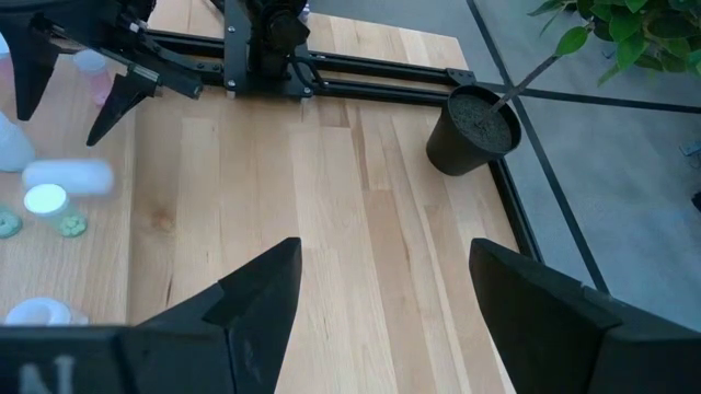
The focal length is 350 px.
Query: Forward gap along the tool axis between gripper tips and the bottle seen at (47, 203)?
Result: Roughly 0.160m
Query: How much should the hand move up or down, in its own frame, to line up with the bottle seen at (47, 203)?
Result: 0.046m down
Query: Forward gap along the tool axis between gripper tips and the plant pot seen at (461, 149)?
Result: Roughly 0.397m
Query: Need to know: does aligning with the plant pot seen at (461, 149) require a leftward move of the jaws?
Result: No
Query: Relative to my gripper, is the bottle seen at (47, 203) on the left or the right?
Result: Left
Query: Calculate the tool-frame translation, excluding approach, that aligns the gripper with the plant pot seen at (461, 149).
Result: 0.142m right, 0.057m down
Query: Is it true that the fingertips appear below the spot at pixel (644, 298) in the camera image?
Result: No
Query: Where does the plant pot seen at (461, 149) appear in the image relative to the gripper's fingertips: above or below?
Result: Above
